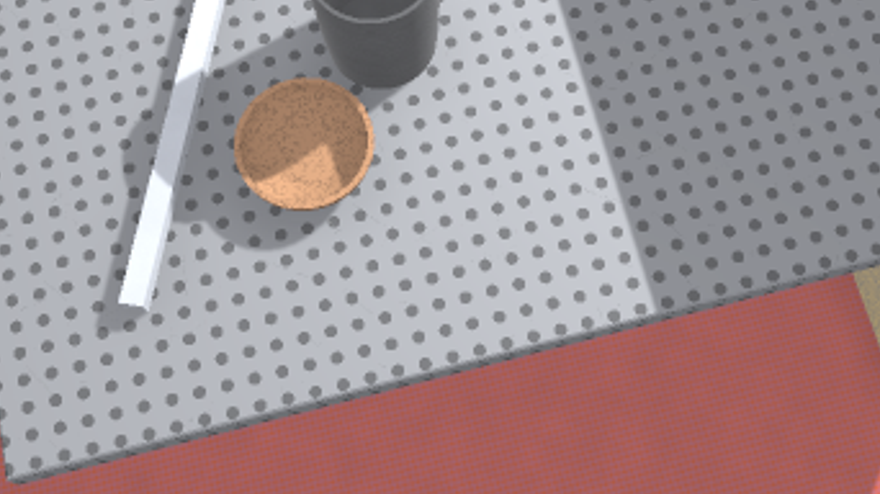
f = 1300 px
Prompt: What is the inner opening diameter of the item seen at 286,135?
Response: 96 millimetres

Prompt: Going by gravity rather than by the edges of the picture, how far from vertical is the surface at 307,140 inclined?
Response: 90 deg

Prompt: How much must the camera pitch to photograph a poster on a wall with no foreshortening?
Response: 73 deg

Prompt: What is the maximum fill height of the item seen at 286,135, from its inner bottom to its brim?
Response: 24 millimetres

